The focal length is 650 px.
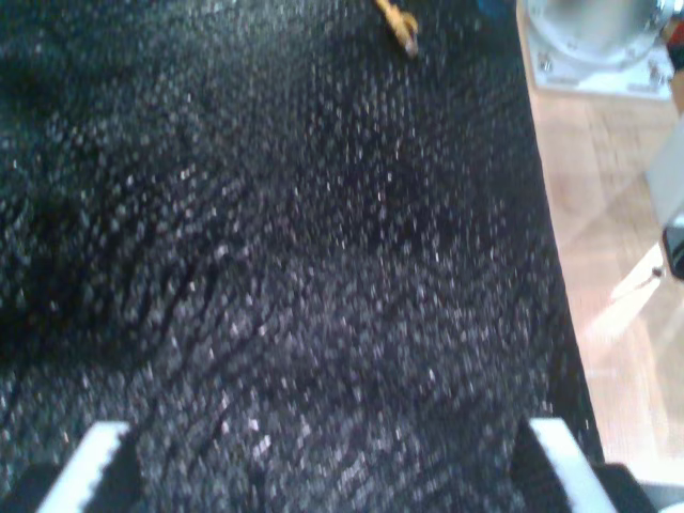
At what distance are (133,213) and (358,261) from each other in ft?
0.40

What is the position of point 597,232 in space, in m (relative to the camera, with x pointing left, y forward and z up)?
(-0.189, 0.487, 0.021)

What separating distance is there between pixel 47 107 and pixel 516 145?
289mm

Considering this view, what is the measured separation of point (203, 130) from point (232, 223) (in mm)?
75

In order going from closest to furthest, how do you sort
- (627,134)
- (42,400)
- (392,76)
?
(42,400)
(392,76)
(627,134)

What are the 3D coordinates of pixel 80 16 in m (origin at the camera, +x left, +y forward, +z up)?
(0.175, 0.439, 0.163)

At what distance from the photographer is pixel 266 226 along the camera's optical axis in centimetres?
35.3

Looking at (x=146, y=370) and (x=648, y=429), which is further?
(x=648, y=429)

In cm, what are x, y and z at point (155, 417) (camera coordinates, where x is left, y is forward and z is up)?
(8.1, 28.4, -6.8)

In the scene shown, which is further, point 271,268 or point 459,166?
point 459,166

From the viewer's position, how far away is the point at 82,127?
1.255ft

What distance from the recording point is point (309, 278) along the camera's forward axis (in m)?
0.34

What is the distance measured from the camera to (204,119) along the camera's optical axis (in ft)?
1.30

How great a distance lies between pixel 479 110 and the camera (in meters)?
0.43

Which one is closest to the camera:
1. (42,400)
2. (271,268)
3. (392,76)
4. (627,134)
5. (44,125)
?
(42,400)

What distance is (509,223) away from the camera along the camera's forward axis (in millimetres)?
380

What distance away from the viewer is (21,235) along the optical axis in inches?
13.18

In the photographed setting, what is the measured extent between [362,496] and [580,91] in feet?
1.42

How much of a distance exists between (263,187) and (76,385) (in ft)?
0.47

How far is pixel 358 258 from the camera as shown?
34.7cm

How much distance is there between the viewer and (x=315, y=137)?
399 millimetres

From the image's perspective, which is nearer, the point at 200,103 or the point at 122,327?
the point at 122,327

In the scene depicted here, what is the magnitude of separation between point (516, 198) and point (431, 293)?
0.319 feet
